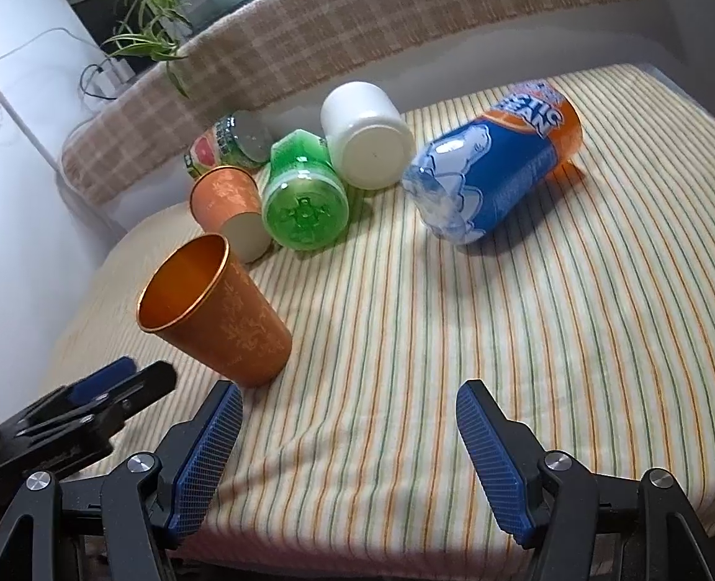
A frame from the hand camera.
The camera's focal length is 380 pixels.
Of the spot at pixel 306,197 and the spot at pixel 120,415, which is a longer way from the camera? I'd go with the spot at pixel 306,197.
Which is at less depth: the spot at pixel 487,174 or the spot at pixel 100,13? the spot at pixel 487,174
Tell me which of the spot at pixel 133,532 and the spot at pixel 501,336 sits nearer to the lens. The spot at pixel 133,532 is in front.
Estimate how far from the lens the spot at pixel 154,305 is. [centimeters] Depth: 21.3 cm.
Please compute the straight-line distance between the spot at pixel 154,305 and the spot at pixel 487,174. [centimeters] It's about 21.3 cm.
